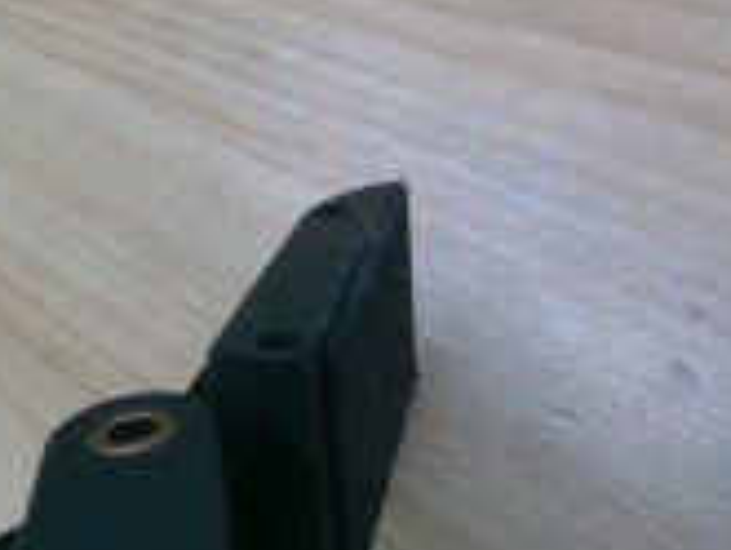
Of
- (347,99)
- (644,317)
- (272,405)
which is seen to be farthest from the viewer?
(347,99)

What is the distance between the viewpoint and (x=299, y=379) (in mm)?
69

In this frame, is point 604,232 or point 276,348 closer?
point 276,348

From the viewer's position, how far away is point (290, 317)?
0.075m

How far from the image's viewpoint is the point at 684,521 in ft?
0.320

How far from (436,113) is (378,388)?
0.053 metres

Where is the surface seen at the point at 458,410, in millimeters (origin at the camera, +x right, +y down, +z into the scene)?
(11, 15, 107)

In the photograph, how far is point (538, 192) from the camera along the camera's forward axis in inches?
4.64

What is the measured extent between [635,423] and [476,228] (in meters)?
0.031

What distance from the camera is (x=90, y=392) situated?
117mm

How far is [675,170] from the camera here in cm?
11.6

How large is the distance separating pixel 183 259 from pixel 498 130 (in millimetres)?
42

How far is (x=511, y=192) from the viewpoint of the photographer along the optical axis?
0.389 ft

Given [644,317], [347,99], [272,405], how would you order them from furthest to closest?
[347,99] → [644,317] → [272,405]

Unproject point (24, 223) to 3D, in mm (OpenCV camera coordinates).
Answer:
(-41, -6, 129)

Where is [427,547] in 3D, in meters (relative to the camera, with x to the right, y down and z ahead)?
(0.007, 0.028, 0.101)

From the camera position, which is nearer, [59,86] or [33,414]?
[33,414]

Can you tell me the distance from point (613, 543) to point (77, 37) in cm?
9.9

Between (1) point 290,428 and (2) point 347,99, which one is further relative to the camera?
(2) point 347,99

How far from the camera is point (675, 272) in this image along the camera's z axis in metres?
0.110

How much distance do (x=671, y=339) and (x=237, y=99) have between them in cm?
6.5

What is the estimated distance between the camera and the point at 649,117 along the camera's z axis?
0.120 metres
